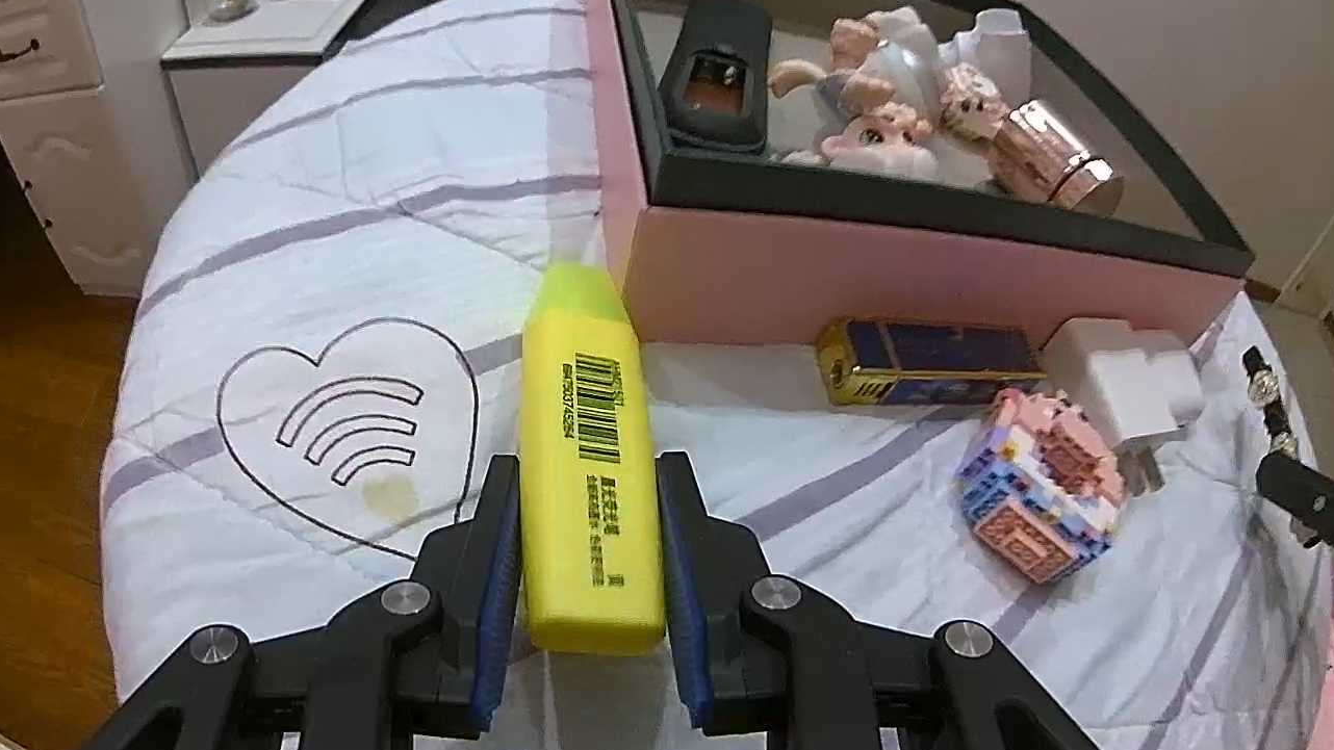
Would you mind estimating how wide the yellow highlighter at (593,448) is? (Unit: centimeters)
~2.4 centimeters.
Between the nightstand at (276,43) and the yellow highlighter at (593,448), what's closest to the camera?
The yellow highlighter.
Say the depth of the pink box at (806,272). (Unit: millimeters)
~156 millimeters.
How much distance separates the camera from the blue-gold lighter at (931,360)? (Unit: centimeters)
~16.3 centimeters.
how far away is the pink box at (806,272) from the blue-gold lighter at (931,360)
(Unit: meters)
~0.049 meters.
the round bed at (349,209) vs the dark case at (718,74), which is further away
The dark case.
